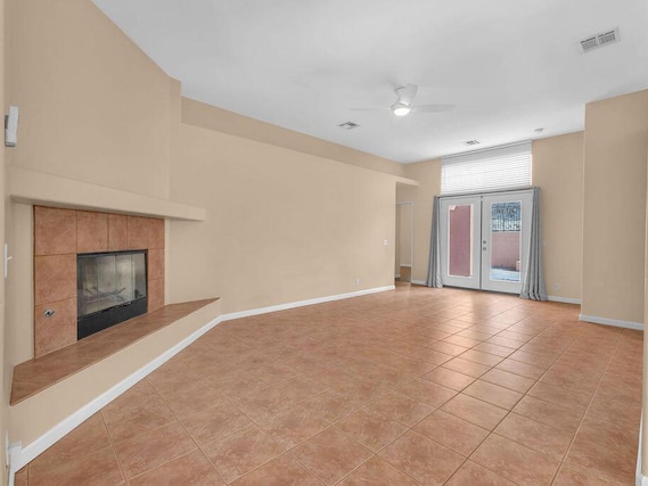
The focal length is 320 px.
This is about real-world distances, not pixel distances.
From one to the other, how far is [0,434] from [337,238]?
17.6 ft

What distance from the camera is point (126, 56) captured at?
322 centimetres

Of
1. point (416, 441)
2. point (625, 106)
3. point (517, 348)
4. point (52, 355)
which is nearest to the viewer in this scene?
point (416, 441)

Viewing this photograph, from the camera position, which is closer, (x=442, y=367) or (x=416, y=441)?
(x=416, y=441)

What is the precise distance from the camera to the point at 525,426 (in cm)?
211

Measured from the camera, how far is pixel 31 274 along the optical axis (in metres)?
2.34

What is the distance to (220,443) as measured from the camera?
1918mm

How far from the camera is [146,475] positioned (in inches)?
64.7

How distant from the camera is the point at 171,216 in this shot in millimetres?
3524

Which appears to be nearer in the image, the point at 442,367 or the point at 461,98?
the point at 442,367

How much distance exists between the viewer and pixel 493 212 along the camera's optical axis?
23.3 ft

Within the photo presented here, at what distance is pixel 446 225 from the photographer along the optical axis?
7.85 meters

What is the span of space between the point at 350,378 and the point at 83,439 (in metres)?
1.91

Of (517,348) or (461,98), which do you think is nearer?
(517,348)

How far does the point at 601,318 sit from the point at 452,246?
3466 mm

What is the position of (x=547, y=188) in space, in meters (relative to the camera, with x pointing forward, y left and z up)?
(6.34, -4.44, 1.09)

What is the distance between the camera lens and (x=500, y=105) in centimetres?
475

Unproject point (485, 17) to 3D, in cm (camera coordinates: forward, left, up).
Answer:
(287, -146, 203)

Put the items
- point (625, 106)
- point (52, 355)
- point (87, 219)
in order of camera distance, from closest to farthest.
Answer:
point (52, 355) < point (87, 219) < point (625, 106)

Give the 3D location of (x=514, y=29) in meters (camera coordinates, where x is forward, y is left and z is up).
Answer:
(3.02, -1.81, 2.03)

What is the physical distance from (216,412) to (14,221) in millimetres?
1960

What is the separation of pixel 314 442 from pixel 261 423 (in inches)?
16.1

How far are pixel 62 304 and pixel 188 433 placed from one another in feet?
5.01
